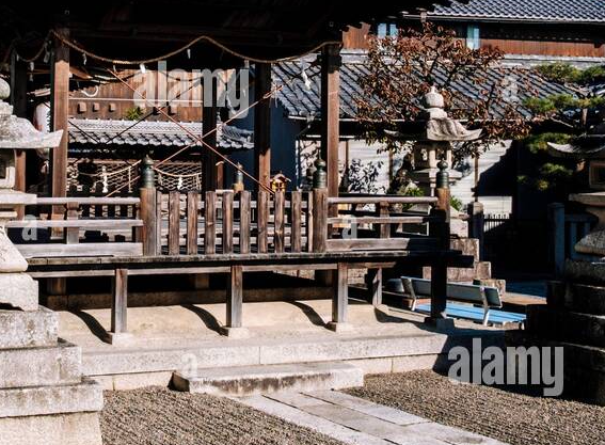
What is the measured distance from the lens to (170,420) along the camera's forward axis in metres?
9.13

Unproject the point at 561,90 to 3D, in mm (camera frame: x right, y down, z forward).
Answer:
(6943, -3600, 27651)

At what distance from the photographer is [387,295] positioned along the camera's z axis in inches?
636

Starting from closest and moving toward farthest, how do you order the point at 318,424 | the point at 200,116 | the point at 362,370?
1. the point at 318,424
2. the point at 362,370
3. the point at 200,116

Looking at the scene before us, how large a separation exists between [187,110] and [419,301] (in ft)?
42.5

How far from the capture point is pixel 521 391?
11.2 metres

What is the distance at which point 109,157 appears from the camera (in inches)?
1039

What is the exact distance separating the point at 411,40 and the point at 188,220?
14.6m

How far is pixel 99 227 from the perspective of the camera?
10476 mm

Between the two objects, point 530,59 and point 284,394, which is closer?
point 284,394

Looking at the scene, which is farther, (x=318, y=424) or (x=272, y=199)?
(x=272, y=199)

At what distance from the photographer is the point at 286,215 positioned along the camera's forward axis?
11803 mm

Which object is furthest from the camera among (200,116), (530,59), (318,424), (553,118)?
(530,59)

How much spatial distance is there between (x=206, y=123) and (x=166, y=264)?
12.2 feet

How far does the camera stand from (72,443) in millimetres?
8013

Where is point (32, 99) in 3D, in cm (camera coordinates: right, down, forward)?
(-446, -202, 1607)

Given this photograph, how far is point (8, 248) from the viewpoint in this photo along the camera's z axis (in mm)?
8068

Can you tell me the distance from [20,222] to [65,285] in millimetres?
2033

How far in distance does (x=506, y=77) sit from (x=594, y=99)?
12.0 feet

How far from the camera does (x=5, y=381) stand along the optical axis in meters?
7.82

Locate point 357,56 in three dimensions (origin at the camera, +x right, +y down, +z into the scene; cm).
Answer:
(167, -506, 3038)

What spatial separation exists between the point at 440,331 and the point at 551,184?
1316 centimetres

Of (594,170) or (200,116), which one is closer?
(594,170)
